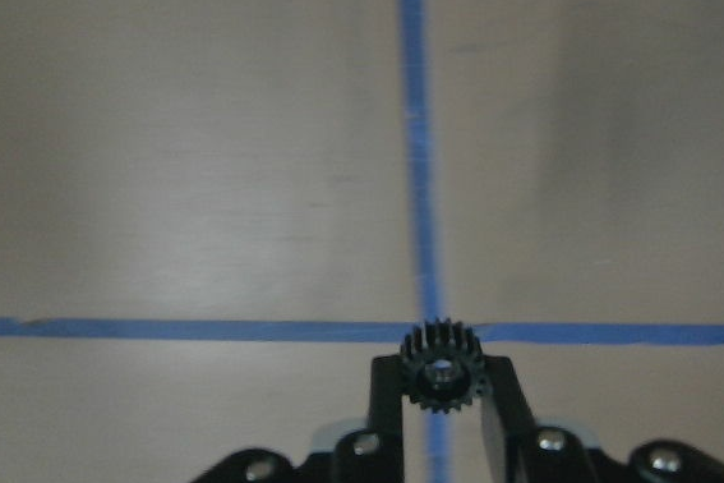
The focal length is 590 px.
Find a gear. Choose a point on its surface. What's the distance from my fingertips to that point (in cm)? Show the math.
Where the fingertips would meet: at (440, 394), depth ≈ 16.0 cm
Gear: at (441, 353), depth ≈ 15.4 cm
Forward = object depth − fingertip depth = 15.4 − 16.0 = -0.6 cm
Right of the fingertips ≈ 0.0 cm
Down from the fingertips ≈ -1.3 cm
Distance = √(forward² + right² + down²) = √((-0.6)² + 0.0² + (-1.3)²) = 1.4 cm
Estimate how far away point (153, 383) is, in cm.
27.6
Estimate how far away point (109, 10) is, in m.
0.234
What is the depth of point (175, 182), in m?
0.250
